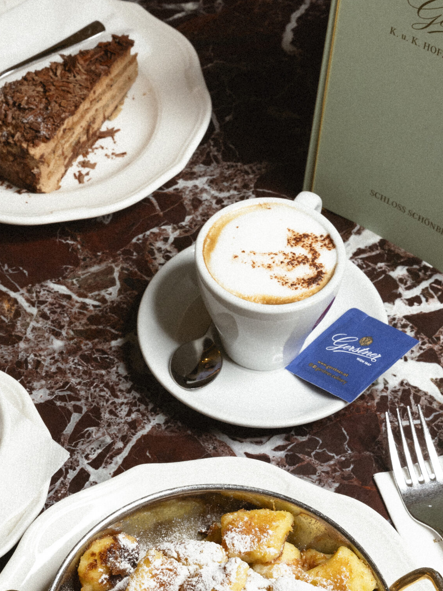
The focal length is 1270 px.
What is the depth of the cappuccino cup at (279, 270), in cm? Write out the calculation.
Edges: (270, 197), (270, 370)
Physical span ≈ 10.1 cm
Apparent span = 370 − 197 = 173 px
Depth = focal length × physical span ÷ apparent span = 1270 × 10.1 ÷ 173 = 74.1 cm
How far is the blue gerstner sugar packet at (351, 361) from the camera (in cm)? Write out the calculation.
Edges: (286, 368), (416, 340)
Physical span ≈ 8.0 cm
Apparent span = √((416 − 286)² + (368 − 340)²) = 133 px
Depth = focal length × physical span ÷ apparent span = 1270 × 8.0 ÷ 133 = 76.4 cm
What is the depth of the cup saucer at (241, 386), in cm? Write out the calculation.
Edges: (137, 318), (387, 318)
Physical span ≈ 15.1 cm
Apparent span = 387 − 137 = 250 px
Depth = focal length × physical span ÷ apparent span = 1270 × 15.1 ÷ 250 = 76.7 cm
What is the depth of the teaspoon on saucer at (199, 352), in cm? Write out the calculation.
Edges: (171, 376), (220, 341)
Physical span ≈ 3.6 cm
Apparent span = √((220 − 171)² + (376 − 341)²) = 60 px
Depth = focal length × physical span ÷ apparent span = 1270 × 3.6 ÷ 60 = 76.2 cm
